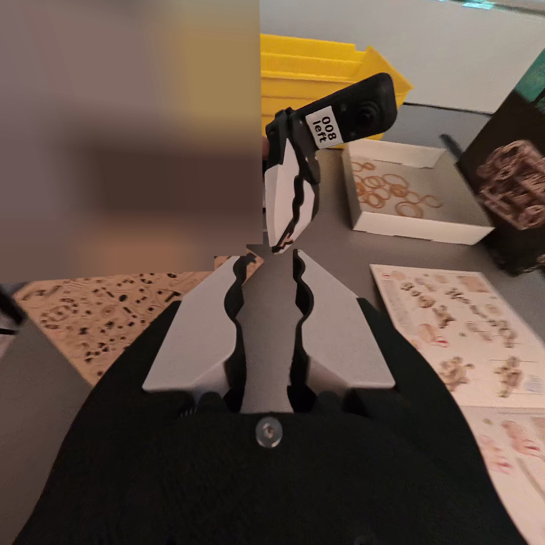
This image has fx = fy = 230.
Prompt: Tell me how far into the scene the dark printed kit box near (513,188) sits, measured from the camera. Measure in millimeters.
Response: Maybe 282 mm.

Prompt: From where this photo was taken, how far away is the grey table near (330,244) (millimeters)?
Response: Maybe 295 mm.

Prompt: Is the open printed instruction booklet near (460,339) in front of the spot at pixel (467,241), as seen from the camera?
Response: Yep

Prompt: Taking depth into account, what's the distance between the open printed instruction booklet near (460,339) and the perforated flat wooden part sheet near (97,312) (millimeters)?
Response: My estimate is 345 mm.

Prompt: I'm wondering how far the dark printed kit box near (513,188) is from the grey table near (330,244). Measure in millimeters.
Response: Straight line: 232 mm.

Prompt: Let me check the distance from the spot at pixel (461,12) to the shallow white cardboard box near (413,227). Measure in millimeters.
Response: It's about 2969 mm.

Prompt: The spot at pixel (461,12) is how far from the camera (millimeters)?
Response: Estimated at 1890 mm.

